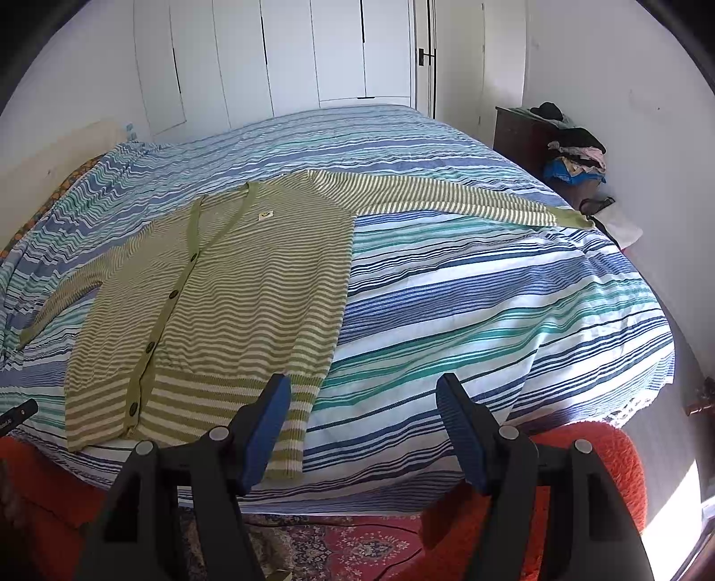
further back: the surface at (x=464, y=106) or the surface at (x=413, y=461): the surface at (x=464, y=106)
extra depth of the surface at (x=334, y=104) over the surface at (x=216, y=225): 140 cm
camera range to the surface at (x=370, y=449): 17 cm
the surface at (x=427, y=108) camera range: 212 cm
